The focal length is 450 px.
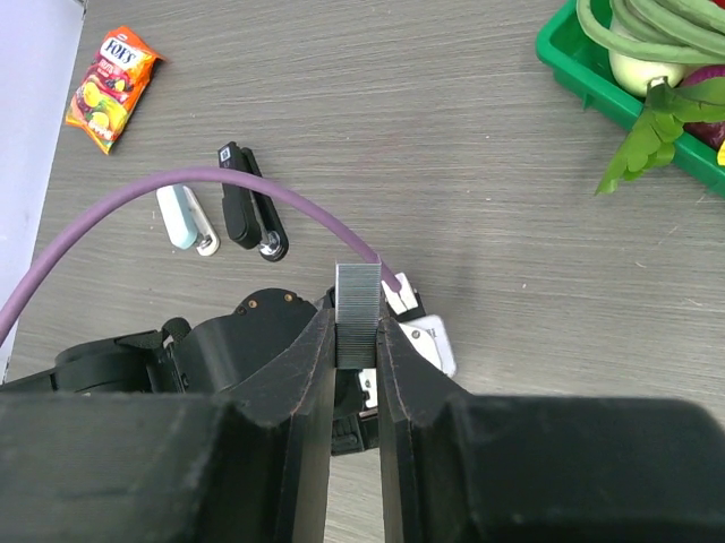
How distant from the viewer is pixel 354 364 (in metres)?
0.13

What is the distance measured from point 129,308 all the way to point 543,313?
51.3cm

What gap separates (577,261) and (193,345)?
329 millimetres

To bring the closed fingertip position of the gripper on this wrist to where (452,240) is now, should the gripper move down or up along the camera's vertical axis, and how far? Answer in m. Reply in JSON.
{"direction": "up", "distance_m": 0.048}

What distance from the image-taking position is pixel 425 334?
0.925 feet

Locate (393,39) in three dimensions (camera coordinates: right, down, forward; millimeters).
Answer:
(33, -262, 497)

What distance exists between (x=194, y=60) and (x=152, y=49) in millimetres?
81

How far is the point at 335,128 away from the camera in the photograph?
1.669 ft

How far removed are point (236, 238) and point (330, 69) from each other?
9.26 inches

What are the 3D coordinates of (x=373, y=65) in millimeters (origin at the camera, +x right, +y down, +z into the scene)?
(10, -235, 502)

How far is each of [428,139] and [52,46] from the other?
68.4 centimetres

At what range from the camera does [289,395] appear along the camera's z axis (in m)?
0.08

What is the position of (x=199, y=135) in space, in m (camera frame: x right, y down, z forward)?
(-0.219, -0.181, 0.587)

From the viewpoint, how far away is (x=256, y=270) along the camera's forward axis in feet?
1.71

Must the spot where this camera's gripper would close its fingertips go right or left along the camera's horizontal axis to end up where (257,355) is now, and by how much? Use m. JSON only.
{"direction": "left", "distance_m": 0.048}

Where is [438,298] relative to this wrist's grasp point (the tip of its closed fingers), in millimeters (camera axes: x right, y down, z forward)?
(76, 9, 287)

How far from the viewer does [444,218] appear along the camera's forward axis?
44.5 centimetres

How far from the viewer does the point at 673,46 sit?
30.2cm

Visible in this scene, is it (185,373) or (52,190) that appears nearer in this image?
(185,373)

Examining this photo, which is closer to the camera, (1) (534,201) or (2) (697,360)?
(2) (697,360)

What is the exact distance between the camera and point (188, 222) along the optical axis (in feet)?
1.68

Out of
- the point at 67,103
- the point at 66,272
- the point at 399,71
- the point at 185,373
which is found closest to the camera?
the point at 185,373

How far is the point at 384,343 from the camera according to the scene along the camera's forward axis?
11.4 centimetres

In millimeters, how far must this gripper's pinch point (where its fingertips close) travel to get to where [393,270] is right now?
311

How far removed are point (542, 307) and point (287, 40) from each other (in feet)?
1.45

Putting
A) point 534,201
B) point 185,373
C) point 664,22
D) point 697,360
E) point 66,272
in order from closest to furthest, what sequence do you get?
point 185,373 < point 664,22 < point 697,360 < point 534,201 < point 66,272

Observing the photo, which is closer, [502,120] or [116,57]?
[502,120]
